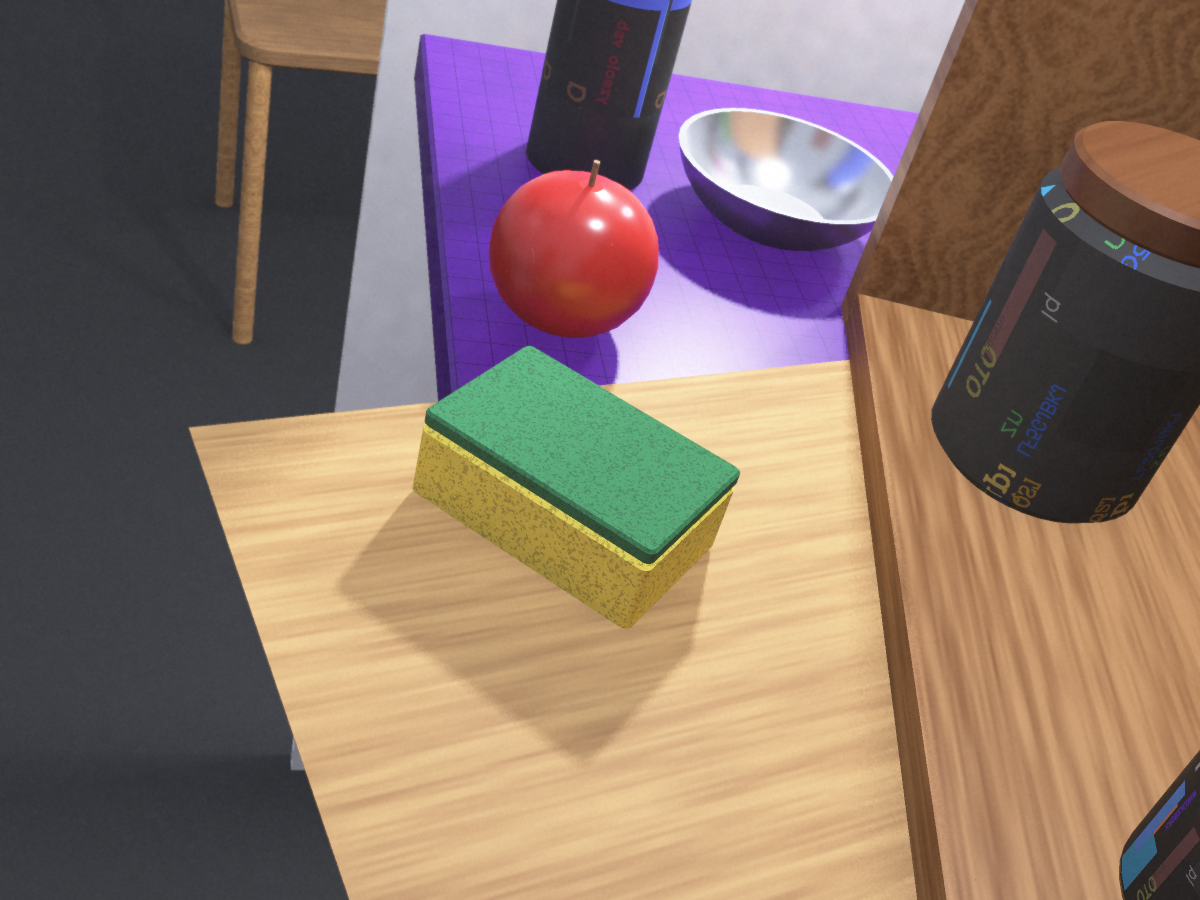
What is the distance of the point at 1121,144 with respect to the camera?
435 millimetres

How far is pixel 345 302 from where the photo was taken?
2.038 meters

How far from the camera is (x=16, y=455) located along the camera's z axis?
5.338 ft

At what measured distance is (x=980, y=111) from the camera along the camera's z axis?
52.0 centimetres

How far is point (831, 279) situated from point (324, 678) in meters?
0.341

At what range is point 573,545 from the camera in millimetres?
404

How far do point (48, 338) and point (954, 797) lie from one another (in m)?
1.702

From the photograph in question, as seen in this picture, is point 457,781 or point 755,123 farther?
point 755,123

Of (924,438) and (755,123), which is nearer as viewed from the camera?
(924,438)

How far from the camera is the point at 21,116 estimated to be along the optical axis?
7.362 feet

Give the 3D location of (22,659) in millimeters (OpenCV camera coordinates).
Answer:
(-617, 224, 1399)

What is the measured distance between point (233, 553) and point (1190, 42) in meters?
0.396

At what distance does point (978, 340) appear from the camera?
0.468 meters

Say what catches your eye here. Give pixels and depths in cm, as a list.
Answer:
- sponge [574, 482]: 40.4 cm

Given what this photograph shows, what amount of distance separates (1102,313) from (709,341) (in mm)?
173

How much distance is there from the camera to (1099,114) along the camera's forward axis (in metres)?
0.517

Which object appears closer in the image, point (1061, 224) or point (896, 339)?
point (1061, 224)

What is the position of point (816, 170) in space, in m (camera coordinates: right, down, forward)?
(0.110, -0.143, 0.668)
